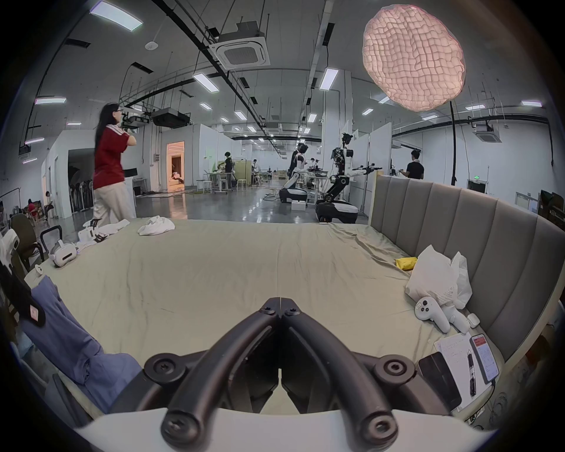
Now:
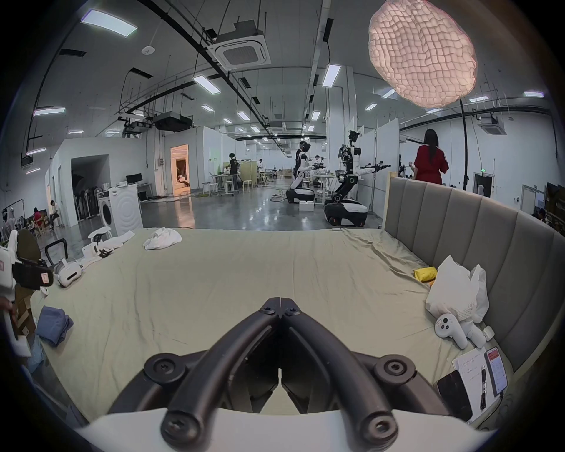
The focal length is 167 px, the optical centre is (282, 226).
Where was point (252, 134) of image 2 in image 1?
[248, 134]
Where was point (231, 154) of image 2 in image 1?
[227, 153]
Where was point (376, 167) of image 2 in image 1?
[367, 169]
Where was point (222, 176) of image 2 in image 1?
[216, 174]
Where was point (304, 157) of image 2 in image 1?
[300, 158]
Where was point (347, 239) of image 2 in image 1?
[333, 232]
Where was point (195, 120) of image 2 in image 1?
[193, 117]
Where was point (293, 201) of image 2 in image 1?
[286, 201]
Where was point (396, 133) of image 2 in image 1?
[389, 137]
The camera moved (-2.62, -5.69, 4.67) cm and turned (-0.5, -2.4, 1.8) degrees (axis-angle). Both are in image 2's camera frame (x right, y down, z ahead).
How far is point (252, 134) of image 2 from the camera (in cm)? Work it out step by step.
In image 1: (248, 134)
Lens distortion: too large to triangulate
Depth by eye ≈ 644.5 cm
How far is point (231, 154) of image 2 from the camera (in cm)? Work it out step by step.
In image 1: (227, 153)
Lens distortion: too large to triangulate
Depth by eye ≈ 623.7 cm
